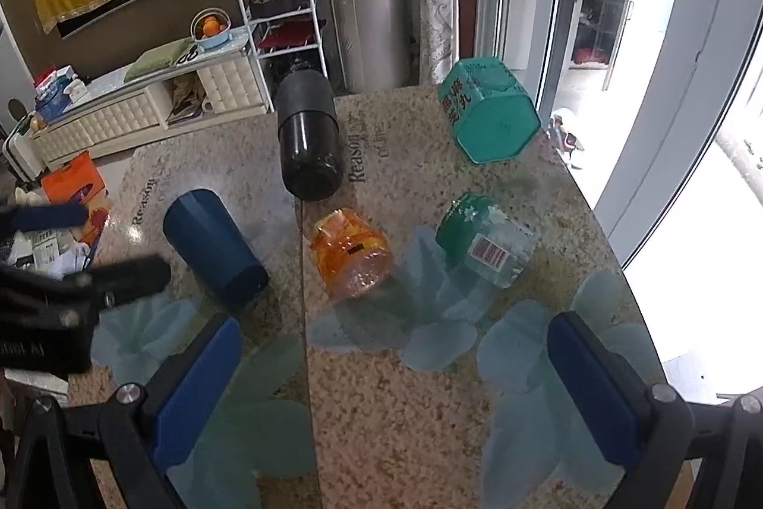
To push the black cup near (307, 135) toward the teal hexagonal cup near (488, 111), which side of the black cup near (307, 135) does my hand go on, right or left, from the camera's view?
Left
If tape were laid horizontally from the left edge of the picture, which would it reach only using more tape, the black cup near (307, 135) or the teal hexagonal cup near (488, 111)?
The teal hexagonal cup
